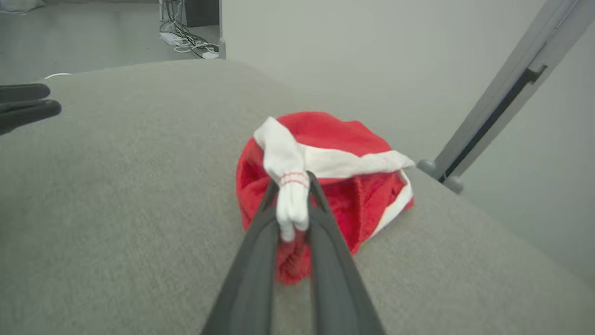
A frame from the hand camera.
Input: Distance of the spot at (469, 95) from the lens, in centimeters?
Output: Close to 45.0 centimeters.
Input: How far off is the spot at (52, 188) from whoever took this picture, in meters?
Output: The depth is 0.180 meters.
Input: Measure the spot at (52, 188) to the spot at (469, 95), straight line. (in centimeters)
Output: About 63.7 centimeters.
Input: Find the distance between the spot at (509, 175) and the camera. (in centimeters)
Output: 44.2 centimeters or so.
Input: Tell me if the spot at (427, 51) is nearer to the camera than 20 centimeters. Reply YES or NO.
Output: NO
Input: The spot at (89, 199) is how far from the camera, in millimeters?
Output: 178 millimeters or so.
